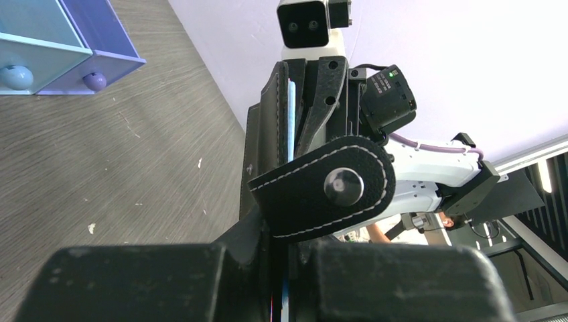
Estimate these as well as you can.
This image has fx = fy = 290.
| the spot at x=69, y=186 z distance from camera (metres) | 0.257 |
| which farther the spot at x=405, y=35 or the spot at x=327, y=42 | spot at x=405, y=35 |
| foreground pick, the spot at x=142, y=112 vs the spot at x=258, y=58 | spot at x=142, y=112 |
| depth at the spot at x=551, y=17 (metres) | 0.628 |
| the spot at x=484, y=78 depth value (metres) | 0.689 |
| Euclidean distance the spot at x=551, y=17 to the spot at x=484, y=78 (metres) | 0.166 |
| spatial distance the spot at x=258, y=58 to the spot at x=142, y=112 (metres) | 0.379 |
